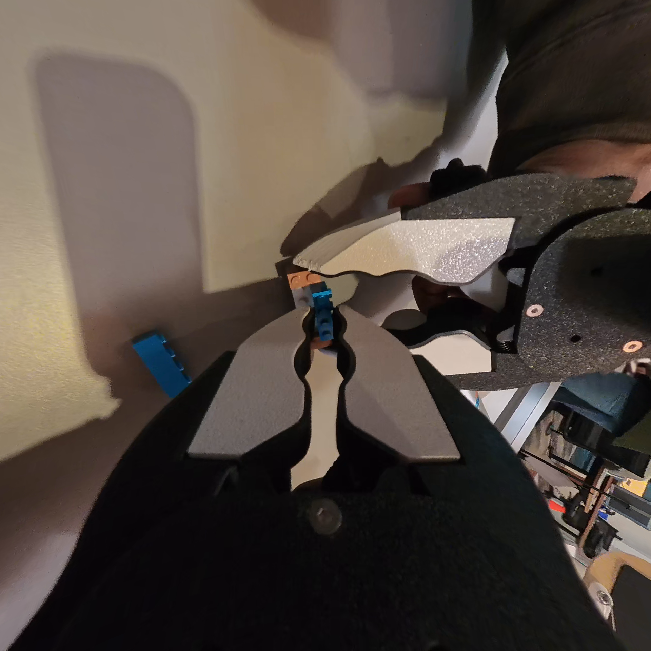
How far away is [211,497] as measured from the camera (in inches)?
2.17

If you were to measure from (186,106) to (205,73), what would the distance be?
0.053ft

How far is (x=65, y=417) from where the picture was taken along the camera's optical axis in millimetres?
116

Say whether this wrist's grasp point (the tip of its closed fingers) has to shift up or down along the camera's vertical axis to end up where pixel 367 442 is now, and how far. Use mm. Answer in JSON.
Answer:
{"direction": "down", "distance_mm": 37}

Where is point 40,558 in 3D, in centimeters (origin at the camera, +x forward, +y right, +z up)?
(12.3, -12.8, -10.5)

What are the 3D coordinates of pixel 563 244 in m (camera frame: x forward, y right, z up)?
(0.099, 0.086, 0.029)

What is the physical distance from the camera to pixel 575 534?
13.788 feet

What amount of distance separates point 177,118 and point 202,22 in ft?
0.125

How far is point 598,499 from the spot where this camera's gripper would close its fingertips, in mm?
4918

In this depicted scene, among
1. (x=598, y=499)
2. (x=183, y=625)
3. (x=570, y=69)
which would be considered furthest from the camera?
(x=598, y=499)

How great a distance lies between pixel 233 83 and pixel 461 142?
18.0 centimetres

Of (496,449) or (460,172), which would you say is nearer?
(496,449)

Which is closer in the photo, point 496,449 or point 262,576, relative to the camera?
point 262,576

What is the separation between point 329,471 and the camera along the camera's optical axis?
0.406 ft

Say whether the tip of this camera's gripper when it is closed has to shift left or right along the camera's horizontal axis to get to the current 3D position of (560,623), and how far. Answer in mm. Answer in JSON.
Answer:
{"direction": "right", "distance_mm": 34}

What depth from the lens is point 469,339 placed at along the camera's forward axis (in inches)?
5.25

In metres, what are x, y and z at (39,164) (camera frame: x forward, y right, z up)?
(0.094, -0.099, 0.056)

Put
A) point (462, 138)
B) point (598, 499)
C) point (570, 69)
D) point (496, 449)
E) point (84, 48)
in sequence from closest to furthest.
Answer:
1. point (496, 449)
2. point (84, 48)
3. point (570, 69)
4. point (462, 138)
5. point (598, 499)

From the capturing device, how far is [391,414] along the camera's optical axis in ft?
0.244

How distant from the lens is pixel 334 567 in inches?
1.73

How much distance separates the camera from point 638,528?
13.941 ft

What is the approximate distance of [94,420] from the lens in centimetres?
12.2

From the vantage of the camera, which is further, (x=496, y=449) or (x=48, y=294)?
(x=48, y=294)

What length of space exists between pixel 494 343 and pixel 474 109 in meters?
0.197

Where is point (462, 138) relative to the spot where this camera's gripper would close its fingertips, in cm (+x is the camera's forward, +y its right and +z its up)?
(7.0, 10.8, 13.8)

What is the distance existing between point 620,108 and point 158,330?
238 millimetres
